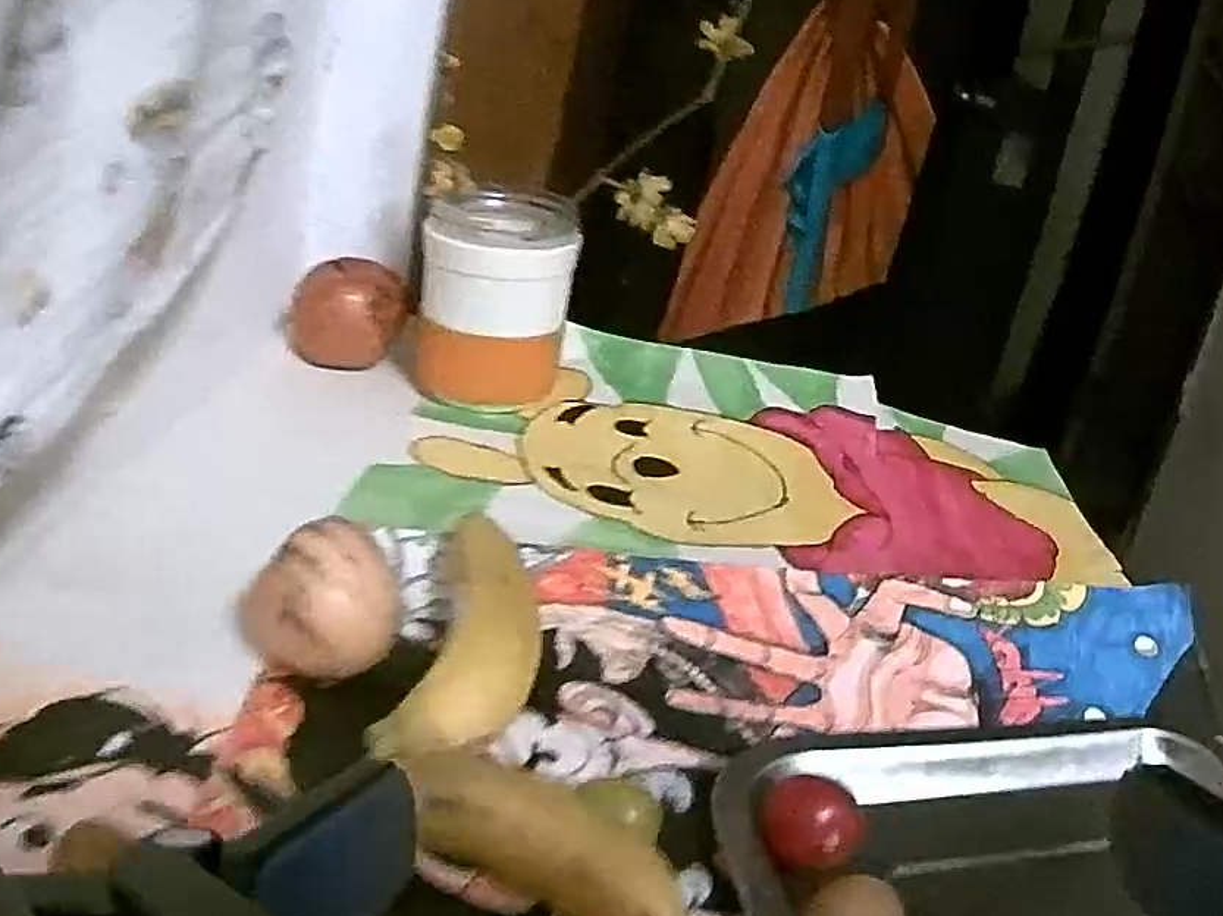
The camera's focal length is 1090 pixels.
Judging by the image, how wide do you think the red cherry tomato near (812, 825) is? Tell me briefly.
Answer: It's about 3.2 centimetres across.
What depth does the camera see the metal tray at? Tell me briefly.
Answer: The metal tray sits about 35.5 centimetres away.
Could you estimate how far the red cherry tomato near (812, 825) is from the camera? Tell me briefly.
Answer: Somewhere near 32.0 centimetres.
